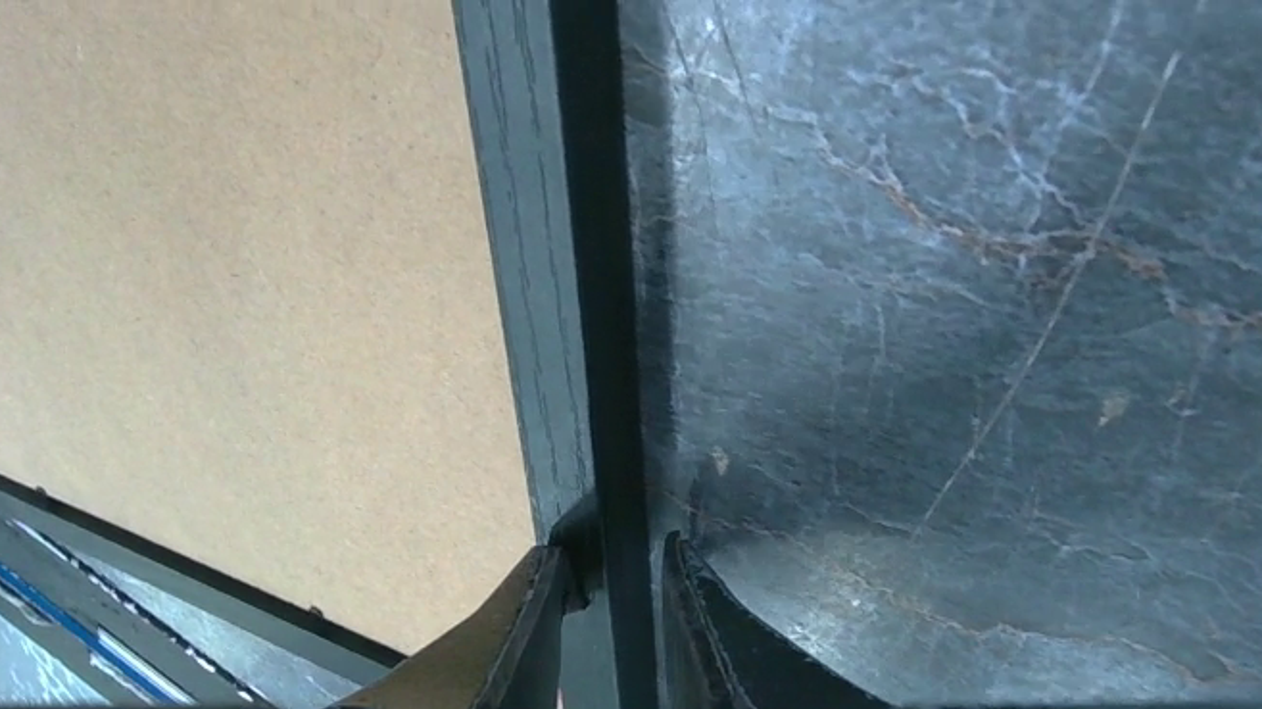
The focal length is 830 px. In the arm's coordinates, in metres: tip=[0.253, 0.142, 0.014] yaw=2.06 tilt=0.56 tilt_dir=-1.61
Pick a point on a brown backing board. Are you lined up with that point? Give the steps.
Brown backing board: at (152, 273)
Spot straight below the gripper: (611, 557)
Error right in the image ≈ -0.114 m
Error up in the image ≈ 0.031 m
Image right, in the arm's axes = (cos(yaw), sin(yaw)) = (cos(2.06), sin(2.06)) = (-0.470, 0.883)
Image up, in the arm's axes = (-sin(yaw), cos(yaw)) = (-0.883, -0.470)
Move = error right × image right + error up × image up = -0.114 × (-0.470, 0.883) + 0.031 × (-0.883, -0.470) = (0.026, -0.115) m
Goal = tip + move = (0.253, 0.142) + (0.026, -0.115) = (0.279, 0.027) m
Length of the move = √(0.026² + (-0.115)²) = 0.118 m
Lined up (within 0.02 m)? 0.118 ≥ 0.02, so no
